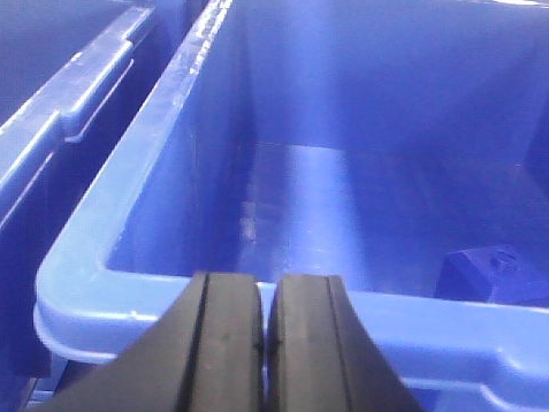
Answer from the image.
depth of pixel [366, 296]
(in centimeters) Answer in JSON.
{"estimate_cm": 15}
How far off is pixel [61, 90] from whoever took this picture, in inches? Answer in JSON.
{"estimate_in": 10}
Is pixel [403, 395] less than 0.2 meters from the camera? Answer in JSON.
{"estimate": true}
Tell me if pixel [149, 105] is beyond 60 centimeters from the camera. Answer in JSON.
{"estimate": false}
